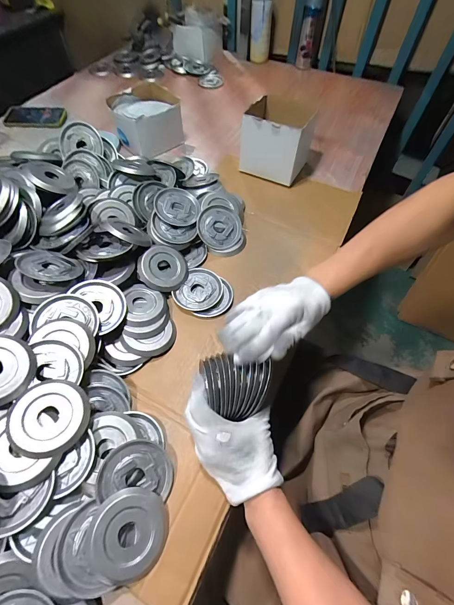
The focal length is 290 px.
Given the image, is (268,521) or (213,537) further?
(213,537)

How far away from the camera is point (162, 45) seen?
4.337 feet

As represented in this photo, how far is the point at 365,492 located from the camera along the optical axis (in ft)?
1.00

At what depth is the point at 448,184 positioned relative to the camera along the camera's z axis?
33.9 cm

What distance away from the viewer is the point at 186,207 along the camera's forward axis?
22.14 inches

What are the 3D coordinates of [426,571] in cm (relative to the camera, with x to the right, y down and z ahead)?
(13.4, 18.1, 19.6)

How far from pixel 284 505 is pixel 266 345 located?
17.1 cm

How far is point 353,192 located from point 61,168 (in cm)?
62.5

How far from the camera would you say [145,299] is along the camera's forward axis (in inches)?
18.87

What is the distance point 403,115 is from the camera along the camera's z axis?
1.04 m

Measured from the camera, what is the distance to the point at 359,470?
0.35 metres

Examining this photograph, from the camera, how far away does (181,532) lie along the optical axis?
336mm

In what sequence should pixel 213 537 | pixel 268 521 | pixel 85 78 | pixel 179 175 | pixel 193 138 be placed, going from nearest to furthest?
pixel 268 521
pixel 213 537
pixel 179 175
pixel 193 138
pixel 85 78

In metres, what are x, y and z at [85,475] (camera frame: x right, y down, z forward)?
(-0.164, 0.201, 0.338)

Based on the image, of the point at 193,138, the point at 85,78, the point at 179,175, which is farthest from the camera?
the point at 85,78

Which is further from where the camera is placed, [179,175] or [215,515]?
[179,175]

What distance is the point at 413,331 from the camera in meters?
1.29

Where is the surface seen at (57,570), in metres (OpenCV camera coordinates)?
(-0.173, 0.273, 0.297)

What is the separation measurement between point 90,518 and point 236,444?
184 mm

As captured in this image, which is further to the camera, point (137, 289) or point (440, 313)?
point (440, 313)

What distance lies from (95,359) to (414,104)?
4.310 feet

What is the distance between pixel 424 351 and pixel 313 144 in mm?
1002

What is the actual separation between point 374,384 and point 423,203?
10.86 inches
